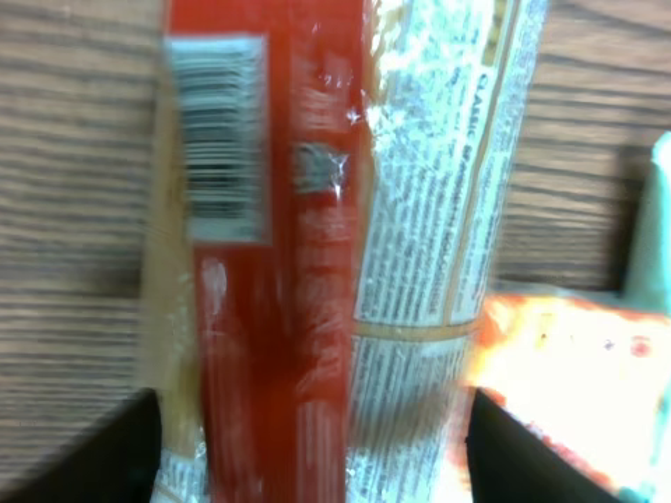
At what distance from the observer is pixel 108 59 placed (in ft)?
0.354

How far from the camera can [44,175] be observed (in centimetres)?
11.0

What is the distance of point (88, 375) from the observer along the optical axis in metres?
0.123

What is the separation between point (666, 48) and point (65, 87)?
6.32 inches

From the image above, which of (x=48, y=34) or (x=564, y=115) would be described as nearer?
(x=48, y=34)

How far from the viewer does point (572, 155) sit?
5.21 inches

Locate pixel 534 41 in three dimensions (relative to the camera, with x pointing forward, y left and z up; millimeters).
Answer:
(124, -53, 56)

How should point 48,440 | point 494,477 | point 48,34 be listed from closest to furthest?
point 494,477 < point 48,34 < point 48,440

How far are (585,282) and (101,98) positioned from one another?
145 mm

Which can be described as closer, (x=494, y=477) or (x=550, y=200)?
(x=494, y=477)

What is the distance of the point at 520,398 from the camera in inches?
4.57

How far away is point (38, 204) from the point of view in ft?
0.366

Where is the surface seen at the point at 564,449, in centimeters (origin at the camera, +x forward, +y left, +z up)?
(12.0, -5.9, -5.1)

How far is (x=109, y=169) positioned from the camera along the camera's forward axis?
0.370 ft

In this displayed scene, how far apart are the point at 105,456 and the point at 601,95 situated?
0.146 metres

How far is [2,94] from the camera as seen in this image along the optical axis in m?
0.105

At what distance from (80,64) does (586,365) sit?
5.75 inches

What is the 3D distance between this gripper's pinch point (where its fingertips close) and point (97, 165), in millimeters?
80

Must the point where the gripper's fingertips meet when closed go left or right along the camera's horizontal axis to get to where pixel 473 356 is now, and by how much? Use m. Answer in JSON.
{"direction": "right", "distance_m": 0.039}

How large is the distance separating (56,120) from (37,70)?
1.2 cm

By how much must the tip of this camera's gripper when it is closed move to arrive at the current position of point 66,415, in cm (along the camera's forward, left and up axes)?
(2.9, 7.0, -1.3)

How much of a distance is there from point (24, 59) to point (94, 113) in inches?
0.79

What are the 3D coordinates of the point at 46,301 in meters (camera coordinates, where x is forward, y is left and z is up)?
(0.117, 0.078, -0.013)

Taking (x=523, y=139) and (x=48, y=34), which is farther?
(x=523, y=139)

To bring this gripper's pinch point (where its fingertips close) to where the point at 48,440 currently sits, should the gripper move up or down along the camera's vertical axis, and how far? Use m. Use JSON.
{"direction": "down", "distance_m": 0.021}

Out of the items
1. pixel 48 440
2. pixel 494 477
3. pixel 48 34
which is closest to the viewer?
pixel 494 477

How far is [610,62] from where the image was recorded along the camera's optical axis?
129mm
